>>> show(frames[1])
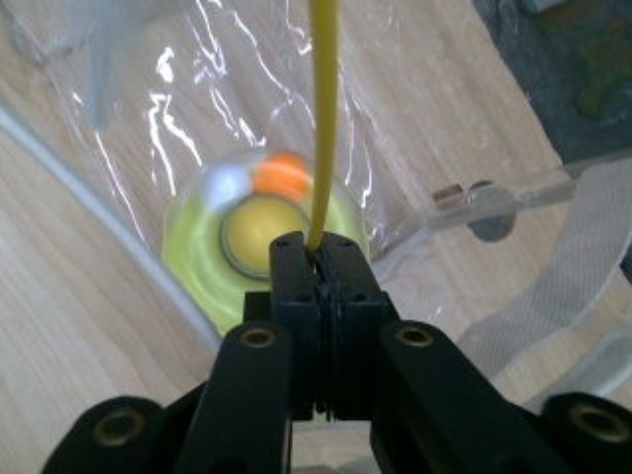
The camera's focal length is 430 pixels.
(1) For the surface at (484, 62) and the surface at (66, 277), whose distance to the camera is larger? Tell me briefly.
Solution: I'd go with the surface at (484, 62).
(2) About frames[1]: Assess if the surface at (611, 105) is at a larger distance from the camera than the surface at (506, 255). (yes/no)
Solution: yes
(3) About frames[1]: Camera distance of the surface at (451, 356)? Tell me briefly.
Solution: Maybe 2.7 inches.
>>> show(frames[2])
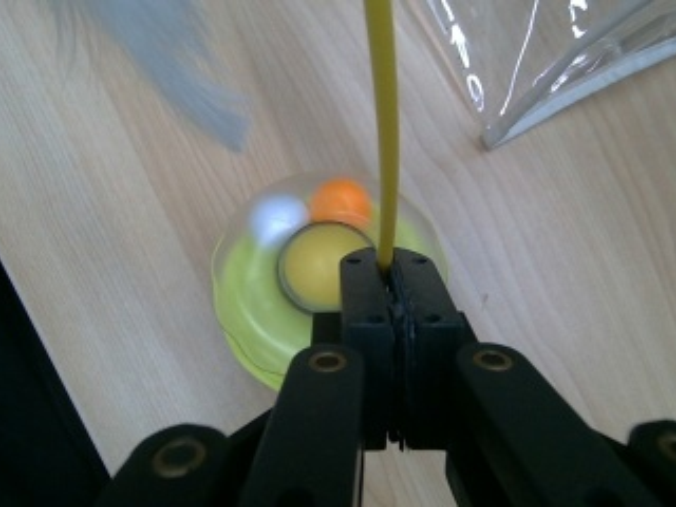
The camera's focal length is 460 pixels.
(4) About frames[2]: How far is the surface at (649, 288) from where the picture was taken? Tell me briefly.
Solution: About 11.1 inches from the camera.
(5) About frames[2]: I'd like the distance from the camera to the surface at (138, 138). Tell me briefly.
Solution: About 9.7 inches.
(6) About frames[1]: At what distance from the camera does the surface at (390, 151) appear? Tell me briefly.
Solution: Approximately 13.2 inches.
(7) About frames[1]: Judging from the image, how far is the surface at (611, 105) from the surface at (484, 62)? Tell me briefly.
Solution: Estimated: 45.3 inches.
